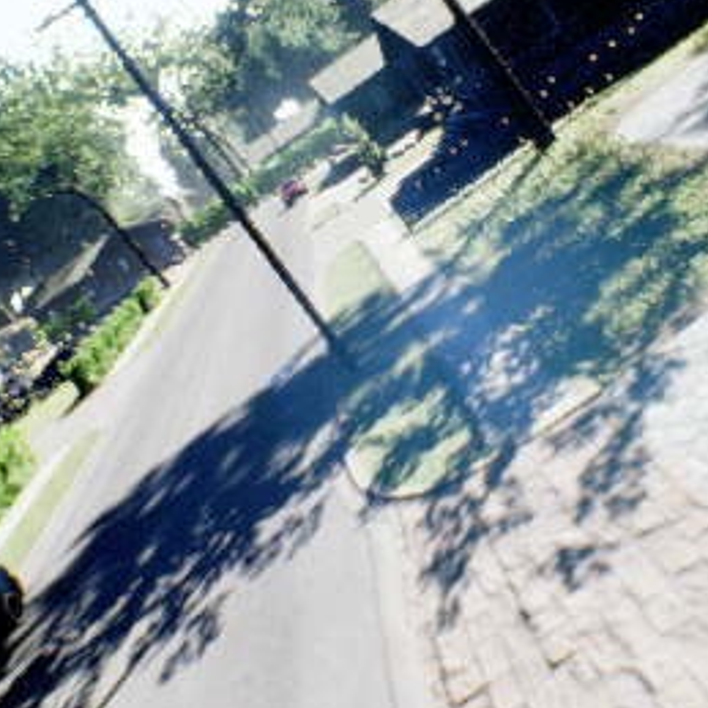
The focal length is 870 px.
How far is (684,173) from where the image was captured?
51.5 feet

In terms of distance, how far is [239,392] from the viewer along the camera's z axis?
78.0 feet

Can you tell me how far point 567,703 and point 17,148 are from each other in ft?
215

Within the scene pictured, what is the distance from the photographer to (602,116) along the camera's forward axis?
2399 cm

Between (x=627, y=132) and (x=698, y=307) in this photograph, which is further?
(x=627, y=132)

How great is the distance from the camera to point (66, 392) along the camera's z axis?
167 feet

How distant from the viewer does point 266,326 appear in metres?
29.3

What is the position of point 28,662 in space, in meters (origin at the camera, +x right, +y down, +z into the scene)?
(-5.62, 5.14, 16.59)

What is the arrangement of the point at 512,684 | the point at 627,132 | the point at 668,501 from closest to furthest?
the point at 512,684 → the point at 668,501 → the point at 627,132

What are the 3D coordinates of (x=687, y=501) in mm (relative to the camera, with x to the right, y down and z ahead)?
(3099, 1287, 8376)

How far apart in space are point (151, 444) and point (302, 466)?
10353mm

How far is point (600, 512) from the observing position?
9.08 m

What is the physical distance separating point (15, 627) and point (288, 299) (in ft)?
49.3

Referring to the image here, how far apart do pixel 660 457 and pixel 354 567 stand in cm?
422

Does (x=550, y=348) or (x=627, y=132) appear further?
(x=627, y=132)

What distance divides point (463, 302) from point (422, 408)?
395 centimetres

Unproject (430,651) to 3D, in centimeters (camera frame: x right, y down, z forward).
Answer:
(76, 277, 911)

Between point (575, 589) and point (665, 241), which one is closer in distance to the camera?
point (575, 589)

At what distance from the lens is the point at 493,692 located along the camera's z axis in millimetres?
8030

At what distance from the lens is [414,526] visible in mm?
11413

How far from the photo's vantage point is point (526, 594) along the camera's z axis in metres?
8.77

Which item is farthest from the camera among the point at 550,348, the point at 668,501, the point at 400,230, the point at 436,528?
the point at 400,230

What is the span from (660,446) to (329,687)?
4.23 meters
